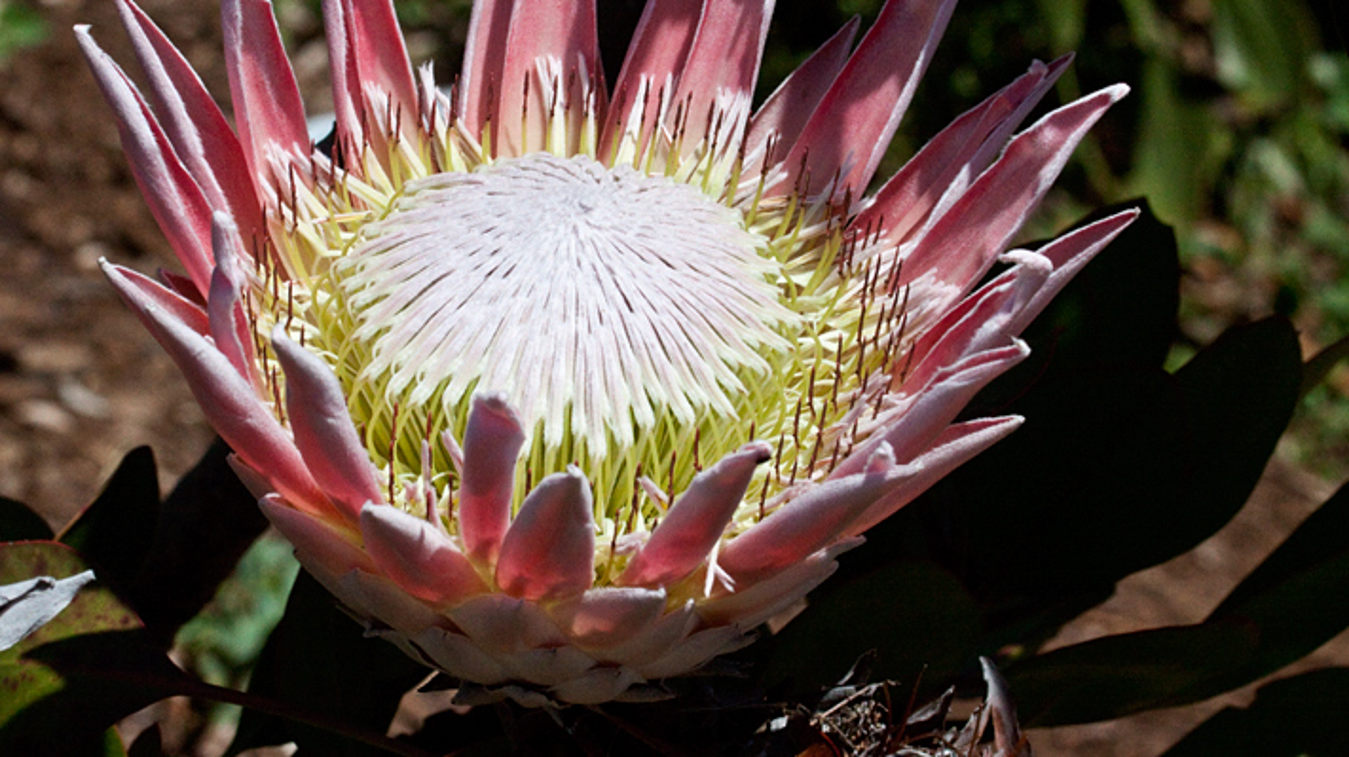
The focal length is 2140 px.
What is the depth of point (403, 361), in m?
0.40
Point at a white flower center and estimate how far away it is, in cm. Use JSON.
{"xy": [566, 298], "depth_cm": 39.1}
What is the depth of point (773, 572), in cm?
34.3
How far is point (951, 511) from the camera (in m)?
0.45
